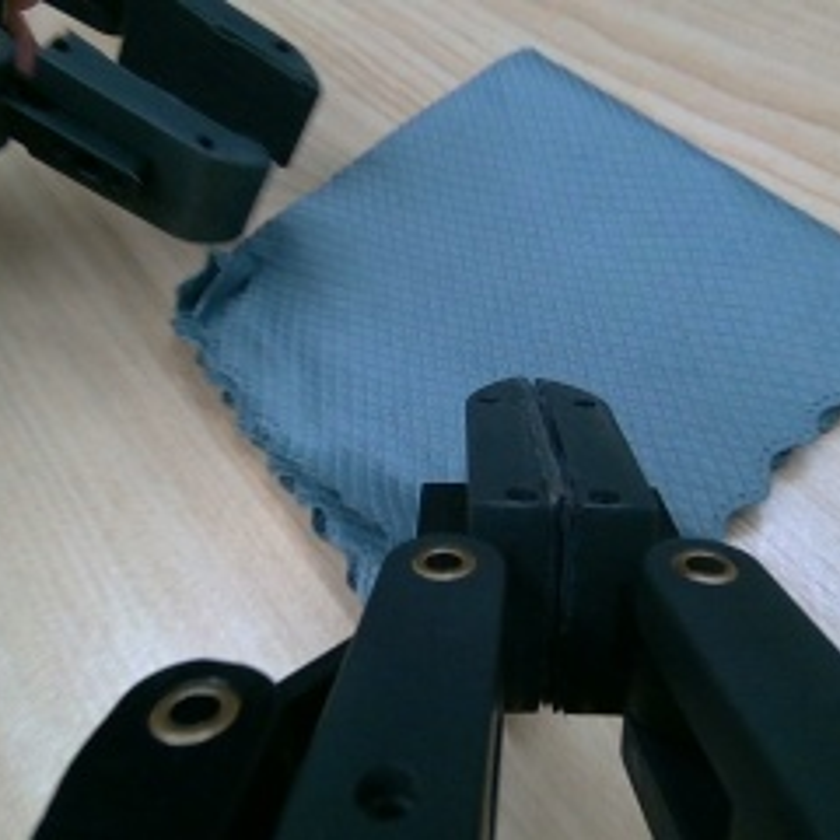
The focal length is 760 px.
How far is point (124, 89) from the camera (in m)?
0.131
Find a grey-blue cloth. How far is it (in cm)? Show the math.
Location: (533, 243)
Edges: (309, 504), (764, 189)
Size in the image = √((764 − 309)² + (504 − 189)²) = 553 px
Actual size ≈ 12.3 cm
Depth = focal length × actual size ÷ size in the image = 760 × 12.3 ÷ 553 = 16.9 cm
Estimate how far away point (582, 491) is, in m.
0.074
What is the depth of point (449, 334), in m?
0.167
